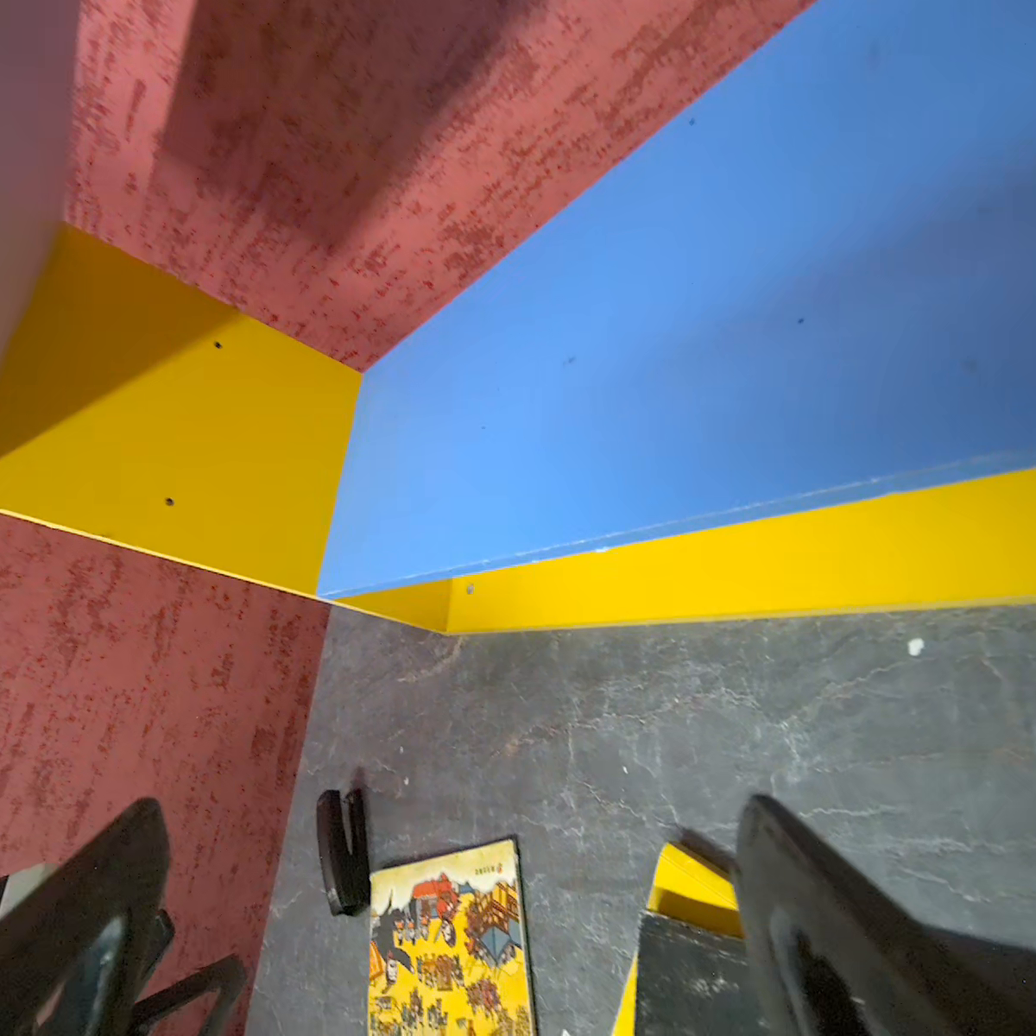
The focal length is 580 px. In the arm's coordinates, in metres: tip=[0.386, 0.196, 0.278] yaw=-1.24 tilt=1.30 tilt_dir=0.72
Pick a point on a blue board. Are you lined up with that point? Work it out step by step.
Blue board: pixel (927, 264)
Spot straight below the gripper: (1003, 898)
Error right in the picture ≈ 0.091 m, after correcting for the viewing angle (in raw pixels, the point is left of the landing spot)
Error up in the picture ≈ 0.135 m
Picture right, in the arm's axes = (cos(yaw), sin(yaw)) = (cos(-1.24), sin(-1.24)) = (0.325, -0.946)
Picture up, in the arm's axes = (-sin(yaw), cos(yaw)) = (0.946, 0.325)
Move = error right × picture right + error up × picture up = 0.091 × (0.325, -0.946) + 0.135 × (0.946, 0.325) = (0.157, -0.042) m
New position = tip + move = (0.386, 0.196) + (0.157, -0.042) = (0.543, 0.154) m
Distance to move = √(0.157² + (-0.042)²) = 0.163 m
Lined up (within 0.02 m)? 0.163 ≥ 0.02, so no
